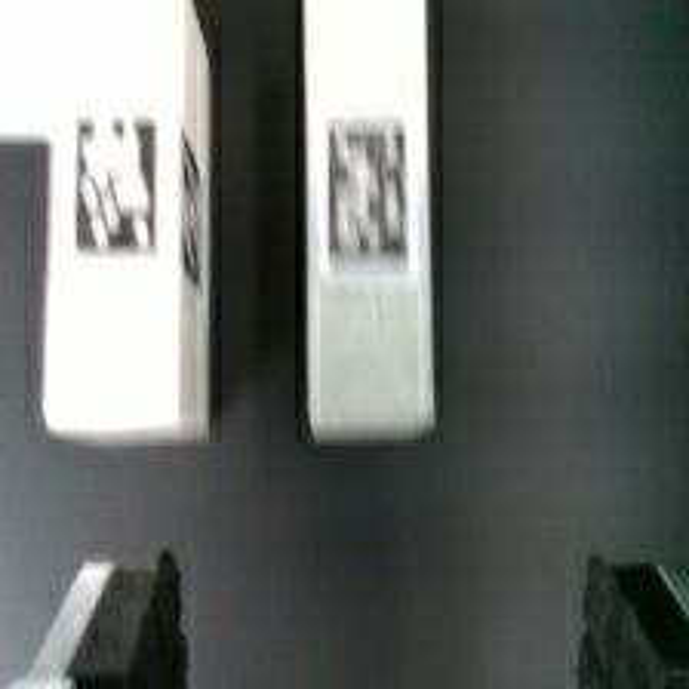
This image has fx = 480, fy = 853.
The depth offset of the surface at [524, 419] relative to the surface at [115, 53] is 3.2 cm.
The surface at [72, 358] lies at roughly 11.0 cm from the camera.
From the viewpoint of this photo, the surface at [324, 644] is 14.0 cm away.
The surface at [622, 93] appears at a camera distance of 15.4 cm.
Going straight from the surface at [115, 53] to the surface at [441, 478] covers 10.7 cm.
The surface at [441, 478] is at a depth of 14.5 cm.
From the lens, the surface at [299, 533] is about 14.2 cm away.
Straight-line distance, the surface at [524, 419] to the surface at [622, 93]: 6.6 cm.
